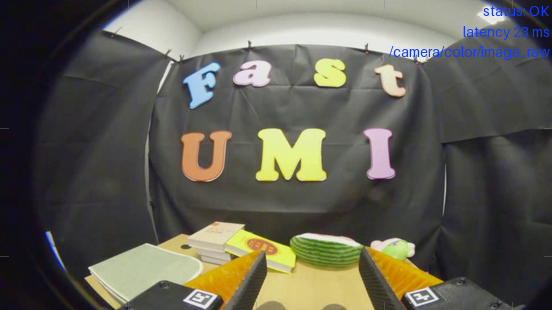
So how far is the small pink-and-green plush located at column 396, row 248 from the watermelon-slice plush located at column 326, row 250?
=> The actual distance between the small pink-and-green plush located at column 396, row 248 and the watermelon-slice plush located at column 326, row 250 is close to 0.270 m.
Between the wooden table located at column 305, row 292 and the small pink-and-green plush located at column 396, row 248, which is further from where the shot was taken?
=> In terms of distance to the camera, between the small pink-and-green plush located at column 396, row 248 and the wooden table located at column 305, row 292 the larger belongs to the small pink-and-green plush.
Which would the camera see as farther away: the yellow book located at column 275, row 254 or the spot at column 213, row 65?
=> As for the yellow book located at column 275, row 254 and the spot at column 213, row 65, the farther away is the spot at column 213, row 65.
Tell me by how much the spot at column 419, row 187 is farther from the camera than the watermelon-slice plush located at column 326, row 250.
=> The depth offset of the spot at column 419, row 187 relative to the watermelon-slice plush located at column 326, row 250 is 0.257 m.
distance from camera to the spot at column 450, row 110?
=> Looking through the camera, the spot at column 450, row 110 is about 0.747 m away.
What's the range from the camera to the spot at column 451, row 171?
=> The spot at column 451, row 171 sits 0.762 m from the camera.
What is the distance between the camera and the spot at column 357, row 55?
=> Relative to the camera, the spot at column 357, row 55 sits at a depth of 1.032 m.
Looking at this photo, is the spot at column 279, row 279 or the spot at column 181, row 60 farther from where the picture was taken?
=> Measured from the camera, the farther of the spot at column 279, row 279 and the spot at column 181, row 60 is the spot at column 181, row 60.
